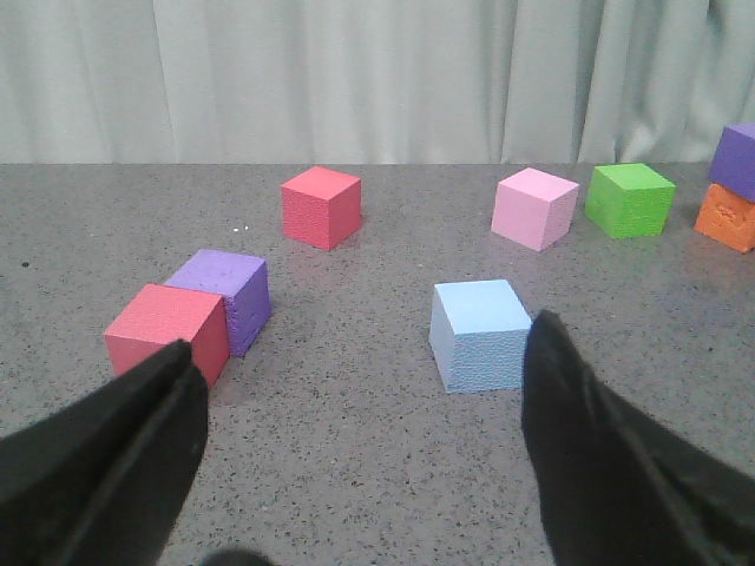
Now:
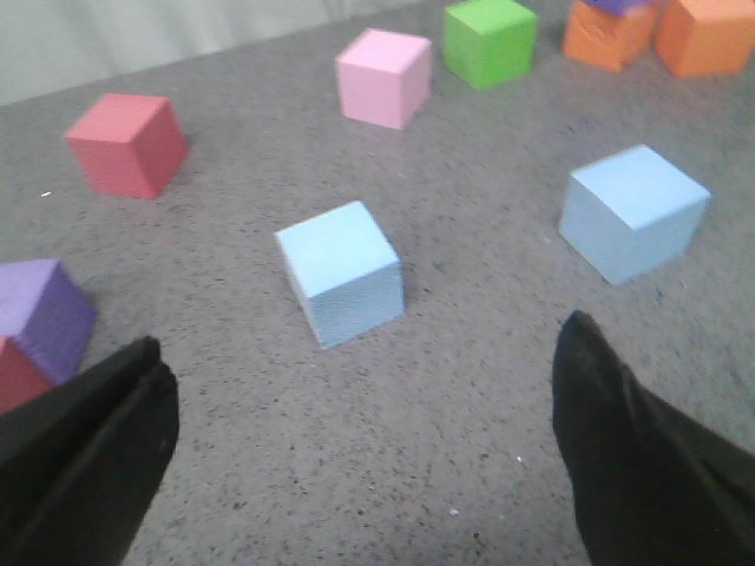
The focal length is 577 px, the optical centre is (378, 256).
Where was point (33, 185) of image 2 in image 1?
[238, 220]
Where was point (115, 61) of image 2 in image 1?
[317, 152]
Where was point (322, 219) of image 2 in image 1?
[475, 285]
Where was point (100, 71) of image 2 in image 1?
[304, 157]
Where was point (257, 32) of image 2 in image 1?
[431, 158]
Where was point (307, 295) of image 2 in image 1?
[453, 332]
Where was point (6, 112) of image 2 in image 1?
[226, 167]
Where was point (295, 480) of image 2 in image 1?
[407, 481]
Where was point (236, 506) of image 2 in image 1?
[354, 483]
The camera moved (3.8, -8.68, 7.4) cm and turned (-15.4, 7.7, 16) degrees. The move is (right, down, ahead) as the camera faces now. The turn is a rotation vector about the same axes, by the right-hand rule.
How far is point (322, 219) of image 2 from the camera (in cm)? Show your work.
Match in image 1: (475, 285)
Lens distortion: small
With the camera's turn undone = (475, 285) rotated by (15.4, -7.7, -16) degrees = (381, 113)
Shift in y = 113 − 219 = -106 px
Pixels from centre = 113 − 256 = -143 px
Depth = (focal length × move down − pixels from centre × move ahead) / shift = (577 × (-8.68) − (-143) × 7.4) / (-106) = (-5008.36 − (-1058.2)) / (-106) = -3950.16 / (-106) = 37.3 cm
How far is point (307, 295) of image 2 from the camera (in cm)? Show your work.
Match in image 1: (453, 332)
Lens distortion: small
With the camera's turn undone = (453, 332) rotated by (15.4, -7.7, -16) degrees = (372, 165)
Shift in y = 165 − 295 = -130 px
Pixels from centre = 165 − 256 = -91 px
Depth = (focal length × move down − pixels from centre × move ahead) / shift = (577 × (-8.68) − (-91) × 7.4) / (-130) = (-5008.36 − (-673.4)) / (-130) = -4334.96 / (-130) = 33.3 cm
